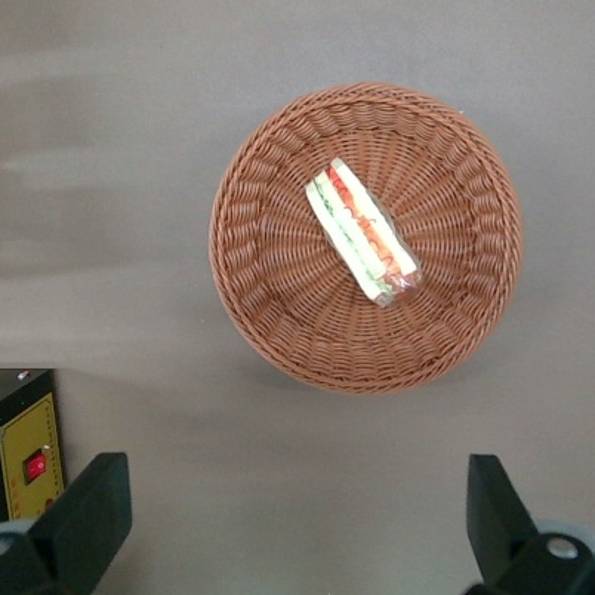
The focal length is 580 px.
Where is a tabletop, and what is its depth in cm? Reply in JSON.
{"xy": [313, 5], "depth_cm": 55.2}
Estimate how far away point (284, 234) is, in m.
0.580
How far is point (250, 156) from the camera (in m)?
0.524
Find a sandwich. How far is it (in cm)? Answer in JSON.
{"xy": [363, 231], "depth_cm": 49.2}
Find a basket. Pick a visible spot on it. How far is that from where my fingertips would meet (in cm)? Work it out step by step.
Where the fingertips would meet: pixel (303, 462), depth ≈ 16.3 cm
Basket: pixel (268, 301), depth ≈ 58.5 cm
Forward = object depth − fingertip depth = 58.5 − 16.3 = 42.2 cm
Right of the fingertips ≈ -6.6 cm
Down from the fingertips ≈ -2.9 cm
Total distance = √(forward² + right² + down²) = √(42.2² + (-6.6)² + (-2.9)²) = 42.8 cm
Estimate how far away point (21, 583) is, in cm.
9.4
